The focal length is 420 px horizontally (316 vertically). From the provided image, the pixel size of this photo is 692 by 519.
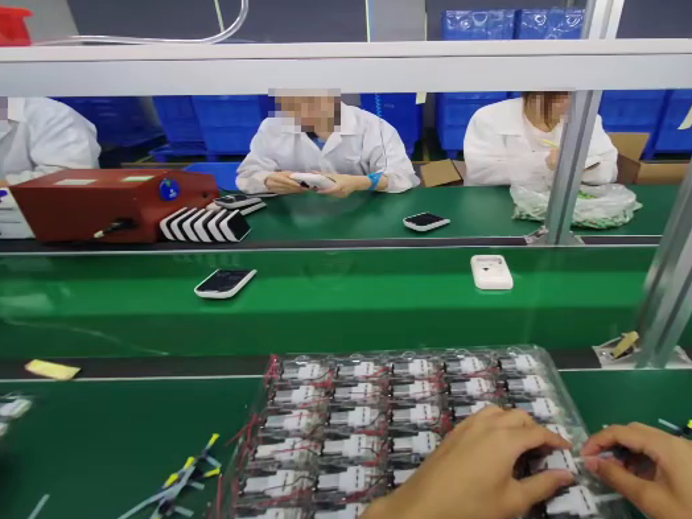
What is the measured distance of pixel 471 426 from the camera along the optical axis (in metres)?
0.379

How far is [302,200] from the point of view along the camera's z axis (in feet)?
3.960

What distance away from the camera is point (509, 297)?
969 mm

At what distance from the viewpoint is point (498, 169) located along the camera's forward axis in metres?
1.108

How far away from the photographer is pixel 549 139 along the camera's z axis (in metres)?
0.991

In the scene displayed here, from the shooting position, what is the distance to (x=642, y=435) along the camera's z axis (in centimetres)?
33.7

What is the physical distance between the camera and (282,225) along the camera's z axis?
3.692ft

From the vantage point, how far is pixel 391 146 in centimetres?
108.8

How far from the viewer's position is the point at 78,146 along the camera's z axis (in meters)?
1.342
